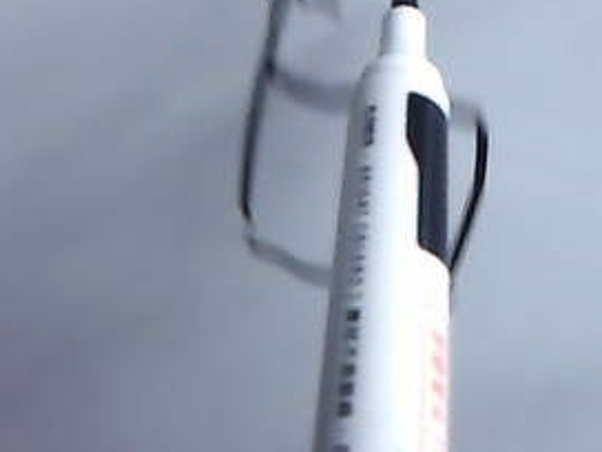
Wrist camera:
> Tell me the distance from the viewpoint to the point at (344, 47).
9 in.
> Which object has the greater depth, the point at (594, 247) or the point at (131, 360)?
The point at (131, 360).
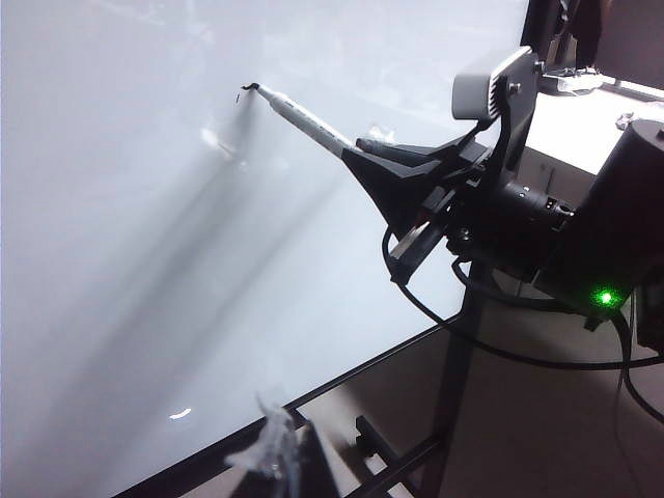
> Tell me the distance from the viewpoint to the point at (317, 332).
23 in.
> Which object has the greater depth, the point at (639, 43) or the point at (397, 443)?
The point at (639, 43).
